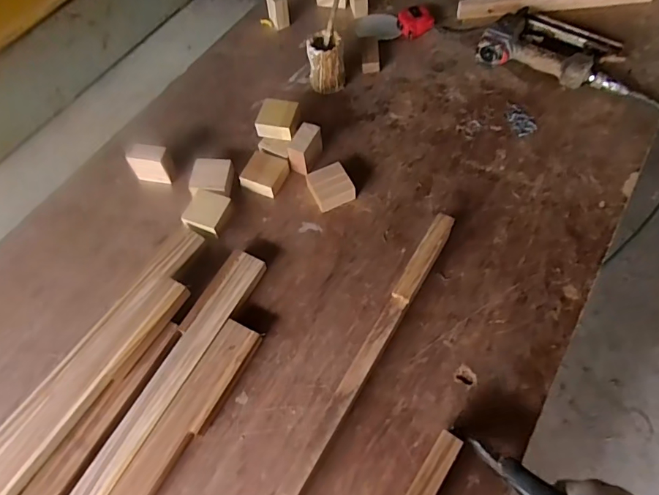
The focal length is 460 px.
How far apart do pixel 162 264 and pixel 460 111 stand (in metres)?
0.56

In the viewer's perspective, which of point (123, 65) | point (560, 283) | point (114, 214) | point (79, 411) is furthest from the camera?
point (123, 65)

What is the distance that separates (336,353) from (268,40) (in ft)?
2.18

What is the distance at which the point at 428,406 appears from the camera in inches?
23.18

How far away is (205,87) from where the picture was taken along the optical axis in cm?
88.1

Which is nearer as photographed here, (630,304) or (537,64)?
(537,64)

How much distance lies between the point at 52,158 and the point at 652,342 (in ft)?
7.16

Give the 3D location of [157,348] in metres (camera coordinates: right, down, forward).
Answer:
(-0.234, 0.138, 0.624)

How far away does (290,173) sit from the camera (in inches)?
30.79

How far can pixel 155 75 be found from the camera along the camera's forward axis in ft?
6.50

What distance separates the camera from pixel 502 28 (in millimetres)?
816

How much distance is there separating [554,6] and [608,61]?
0.560 ft

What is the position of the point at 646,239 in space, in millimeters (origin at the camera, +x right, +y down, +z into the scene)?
(981, -24, 1417)

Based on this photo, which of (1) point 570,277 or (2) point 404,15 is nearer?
(1) point 570,277

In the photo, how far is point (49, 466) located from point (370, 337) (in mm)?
424

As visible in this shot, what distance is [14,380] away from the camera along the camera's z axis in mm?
646

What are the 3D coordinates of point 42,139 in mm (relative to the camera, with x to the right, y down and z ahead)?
(-1178, -443, 1884)

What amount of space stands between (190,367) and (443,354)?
340mm

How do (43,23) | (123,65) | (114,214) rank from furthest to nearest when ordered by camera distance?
(123,65), (43,23), (114,214)

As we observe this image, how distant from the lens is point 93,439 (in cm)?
57.6

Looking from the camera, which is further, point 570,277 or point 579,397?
point 579,397

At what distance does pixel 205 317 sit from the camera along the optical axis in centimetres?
64.8

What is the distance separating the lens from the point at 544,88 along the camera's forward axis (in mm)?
820
